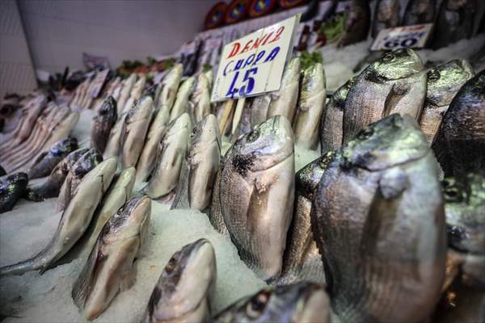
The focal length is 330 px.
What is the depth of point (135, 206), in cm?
42.7
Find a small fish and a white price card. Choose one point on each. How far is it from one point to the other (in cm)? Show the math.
Small fish: at (113, 257), depth: about 39.5 cm
White price card: at (255, 61), depth: about 63.8 cm
Offset in the image plane: about 36.0 cm
Depth offset = 63.8 - 39.5 = 24.3 cm
Distance = sqrt(offset in the image plane^2 + depth offset^2) = sqrt(36.0^2 + 24.3^2) = 43.4 cm
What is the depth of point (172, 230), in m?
0.472
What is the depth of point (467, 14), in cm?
80.6
